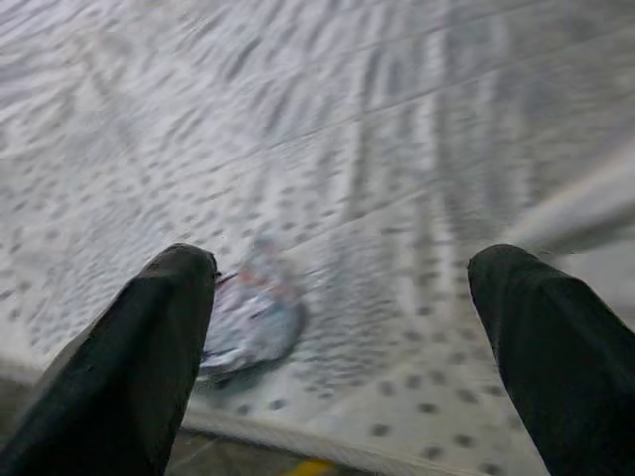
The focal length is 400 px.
- Work out how far the wad @ (247, 318) is from the camera's viewpoint. Round it.
- about 22 centimetres
- Of the spot at pixel (314, 284) and the spot at pixel (265, 153), which lies nearer to the camera?
- the spot at pixel (314, 284)
- camera to the spot at pixel (50, 274) distance pls
Round it.
- about 26 centimetres
- What's the camera depth reading for the spot at pixel (117, 122)? Round it.
- about 36 centimetres
